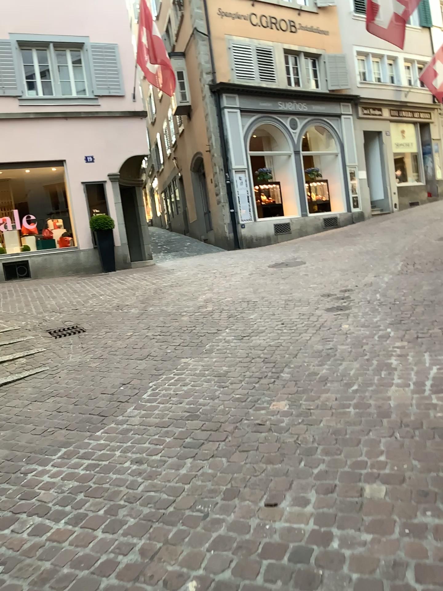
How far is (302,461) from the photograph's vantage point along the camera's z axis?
2.38 metres

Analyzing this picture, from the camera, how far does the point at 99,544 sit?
6.61 feet

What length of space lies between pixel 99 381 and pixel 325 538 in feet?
8.82

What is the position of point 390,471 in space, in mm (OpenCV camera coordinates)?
(748, 803, 2170)

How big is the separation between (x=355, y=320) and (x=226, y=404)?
211cm

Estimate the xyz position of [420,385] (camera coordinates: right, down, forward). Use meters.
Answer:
(1.23, 0.59, 3.03)

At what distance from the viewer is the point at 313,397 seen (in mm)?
3137

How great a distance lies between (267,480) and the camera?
227 centimetres

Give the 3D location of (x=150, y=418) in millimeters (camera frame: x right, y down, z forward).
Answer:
(-462, 844, 3223)

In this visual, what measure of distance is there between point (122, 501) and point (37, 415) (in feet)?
4.83

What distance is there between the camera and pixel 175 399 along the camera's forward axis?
349 cm

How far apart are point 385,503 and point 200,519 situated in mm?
756

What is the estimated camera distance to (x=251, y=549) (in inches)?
71.9

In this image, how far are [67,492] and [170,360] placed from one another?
2064mm

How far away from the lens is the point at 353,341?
4203 millimetres

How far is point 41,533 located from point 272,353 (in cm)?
247

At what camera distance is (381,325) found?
180 inches

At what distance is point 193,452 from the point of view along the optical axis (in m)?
2.67
